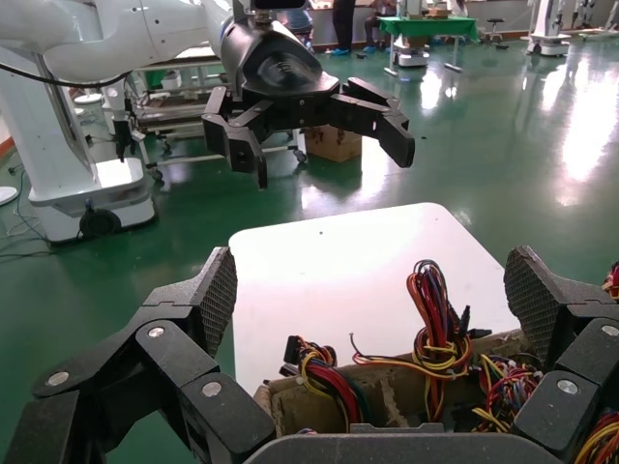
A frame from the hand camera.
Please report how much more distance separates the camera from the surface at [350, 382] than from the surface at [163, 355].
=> About 26.0 centimetres
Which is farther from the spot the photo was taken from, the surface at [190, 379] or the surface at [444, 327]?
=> The surface at [444, 327]
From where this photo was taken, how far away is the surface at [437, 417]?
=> About 36.7 centimetres
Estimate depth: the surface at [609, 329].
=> About 9.3 centimetres
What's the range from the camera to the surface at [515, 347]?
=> About 37.5 centimetres
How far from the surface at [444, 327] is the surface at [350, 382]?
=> About 9.2 centimetres
